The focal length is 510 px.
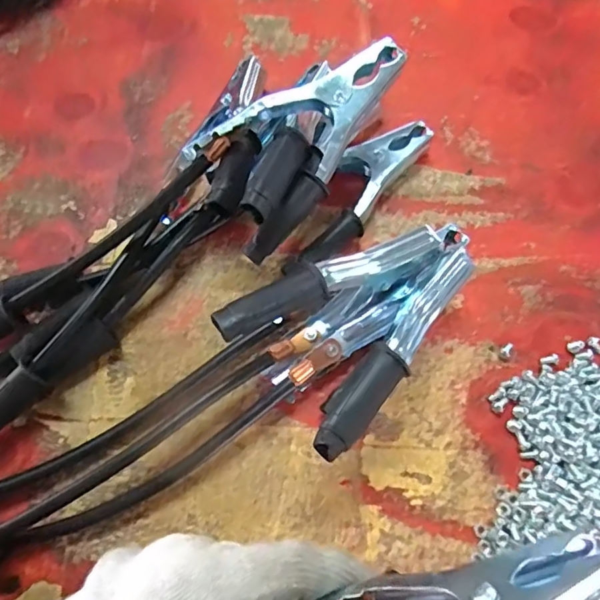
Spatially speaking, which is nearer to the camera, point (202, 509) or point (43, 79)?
point (202, 509)

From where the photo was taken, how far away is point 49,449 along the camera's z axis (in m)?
0.309

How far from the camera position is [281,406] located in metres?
0.319

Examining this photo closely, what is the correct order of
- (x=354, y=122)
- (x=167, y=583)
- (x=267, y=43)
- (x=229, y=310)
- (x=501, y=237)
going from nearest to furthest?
(x=167, y=583)
(x=229, y=310)
(x=354, y=122)
(x=501, y=237)
(x=267, y=43)

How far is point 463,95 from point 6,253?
358mm

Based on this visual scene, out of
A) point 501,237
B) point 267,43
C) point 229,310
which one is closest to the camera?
point 229,310

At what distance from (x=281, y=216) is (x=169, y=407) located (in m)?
0.132

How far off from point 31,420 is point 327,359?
0.613ft

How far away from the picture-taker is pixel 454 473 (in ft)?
1.019

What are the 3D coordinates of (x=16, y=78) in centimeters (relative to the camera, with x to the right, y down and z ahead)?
(-22.0, -17.2, 39.5)

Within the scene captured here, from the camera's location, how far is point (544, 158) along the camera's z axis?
382 millimetres

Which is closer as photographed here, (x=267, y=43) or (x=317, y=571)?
(x=317, y=571)

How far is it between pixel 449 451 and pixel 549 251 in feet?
0.517

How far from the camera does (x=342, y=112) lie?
29.3cm

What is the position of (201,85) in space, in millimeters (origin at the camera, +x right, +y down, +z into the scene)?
(-76, -166, 394)

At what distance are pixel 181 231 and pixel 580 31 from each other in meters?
0.371

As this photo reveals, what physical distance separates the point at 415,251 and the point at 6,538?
0.275 metres

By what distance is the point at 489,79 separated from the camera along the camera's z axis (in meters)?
0.408

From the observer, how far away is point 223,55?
0.402 m

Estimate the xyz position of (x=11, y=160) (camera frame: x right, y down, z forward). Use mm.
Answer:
(-210, -101, 371)

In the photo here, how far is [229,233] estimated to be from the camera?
1.169 ft

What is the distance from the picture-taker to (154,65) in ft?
1.308

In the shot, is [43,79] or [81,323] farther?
[43,79]
